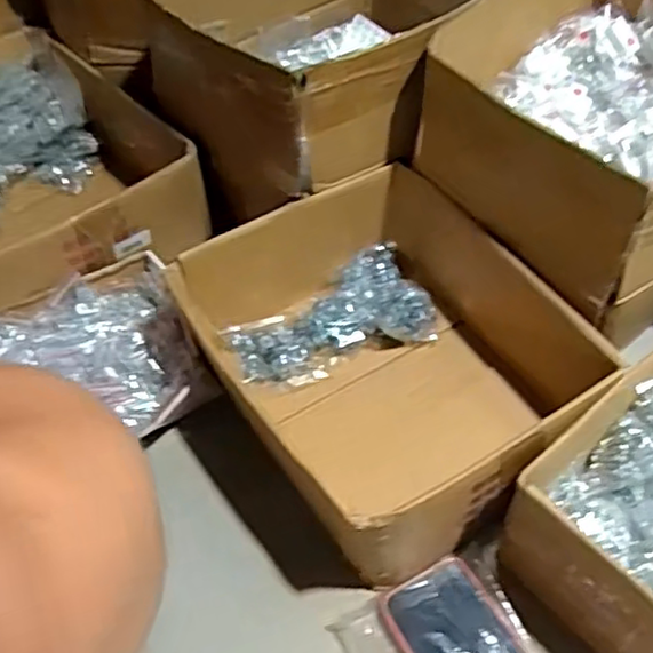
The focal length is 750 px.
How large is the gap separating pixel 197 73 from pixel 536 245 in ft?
1.139

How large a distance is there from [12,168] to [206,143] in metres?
0.237

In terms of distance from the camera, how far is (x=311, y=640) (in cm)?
56.9

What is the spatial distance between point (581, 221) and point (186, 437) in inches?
15.45

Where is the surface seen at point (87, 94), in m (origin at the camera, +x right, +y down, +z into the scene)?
(-0.267, -0.261, 0.891)

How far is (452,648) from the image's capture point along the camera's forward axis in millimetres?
531

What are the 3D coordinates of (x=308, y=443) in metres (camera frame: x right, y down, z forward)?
(-0.015, 0.106, 0.677)

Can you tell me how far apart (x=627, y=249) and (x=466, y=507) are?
23.4 cm

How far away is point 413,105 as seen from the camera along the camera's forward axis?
2.291 ft

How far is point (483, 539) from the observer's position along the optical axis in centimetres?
60.2

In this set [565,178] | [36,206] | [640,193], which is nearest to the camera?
[640,193]

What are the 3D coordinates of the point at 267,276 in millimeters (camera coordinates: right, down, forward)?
(-53, -46, 708)

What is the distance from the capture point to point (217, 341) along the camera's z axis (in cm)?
72.3

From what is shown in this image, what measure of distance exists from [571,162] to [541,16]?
252 mm

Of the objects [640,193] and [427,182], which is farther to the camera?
[427,182]

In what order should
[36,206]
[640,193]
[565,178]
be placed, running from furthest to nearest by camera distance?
[36,206] → [565,178] → [640,193]

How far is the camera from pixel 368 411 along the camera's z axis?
2.288 feet

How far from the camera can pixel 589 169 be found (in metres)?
0.562

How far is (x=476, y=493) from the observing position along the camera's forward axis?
0.543 metres

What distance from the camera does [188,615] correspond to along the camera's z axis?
1.975 ft

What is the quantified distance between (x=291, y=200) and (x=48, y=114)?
0.371m

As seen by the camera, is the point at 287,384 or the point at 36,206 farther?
the point at 36,206
